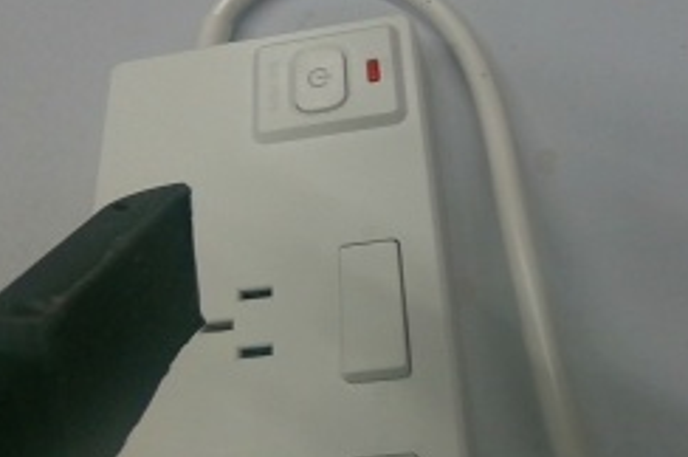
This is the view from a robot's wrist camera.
width of the switch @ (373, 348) more than 0.94 inches? Reply YES or NO.
=> NO
Picture-wise, does getting the power strip to the switch require moving it down or up?
=> up
